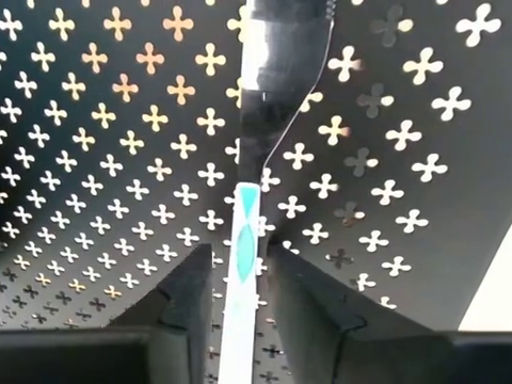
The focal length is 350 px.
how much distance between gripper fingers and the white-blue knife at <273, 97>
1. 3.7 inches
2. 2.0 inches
2.
